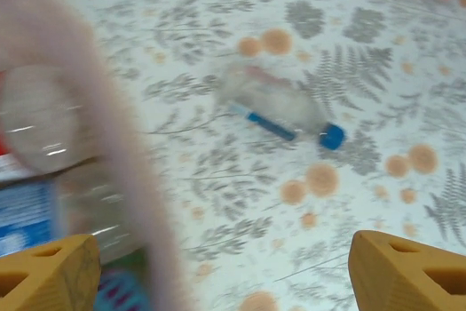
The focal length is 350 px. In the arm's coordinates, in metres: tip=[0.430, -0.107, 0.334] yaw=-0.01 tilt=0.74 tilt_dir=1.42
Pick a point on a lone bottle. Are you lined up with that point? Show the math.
Lone bottle: pixel (283, 107)
Spot straight below the gripper: (188, 229)
Gap right in the image ≈ 0.118 m
Gap up in the image ≈ 0.147 m
Image right, in the arm's axes = (cos(yaw), sin(yaw)) = (cos(-0.01), sin(-0.01)) = (1.000, -0.010)
Image up, in the arm's axes = (-sin(yaw), cos(yaw)) = (0.010, 1.000)
Move = gap right × image right + gap up × image up = 0.118 × (1.000, -0.010) + 0.147 × (0.010, 1.000) = (0.119, 0.146) m
Goal = tip + move = (0.430, -0.107) + (0.119, 0.146) = (0.549, 0.039) m
Distance to move = √(0.119² + 0.146²) = 0.188 m
Lined up (within 0.02 m)? 0.188 ≥ 0.02, so no
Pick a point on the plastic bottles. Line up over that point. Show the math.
Plastic bottles: pixel (17, 129)
Spot straight below the gripper: (188, 229)
Gap right in the image ≈ -0.095 m
Gap up in the image ≈ 0.053 m
Image right, in the arm's axes = (cos(yaw), sin(yaw)) = (cos(-0.01), sin(-0.01)) = (1.000, -0.010)
Image up, in the arm's axes = (-sin(yaw), cos(yaw)) = (0.010, 1.000)
Move = gap right × image right + gap up × image up = -0.095 × (1.000, -0.010) + 0.053 × (0.010, 1.000) = (-0.094, 0.054) m
Goal = tip + move = (0.430, -0.107) + (-0.094, 0.054) = (0.336, -0.053) m
Distance to move = √((-0.094)² + 0.054²) = 0.108 m
Lined up before moving (within 0.02 m)? 0.108 ≥ 0.02, so no
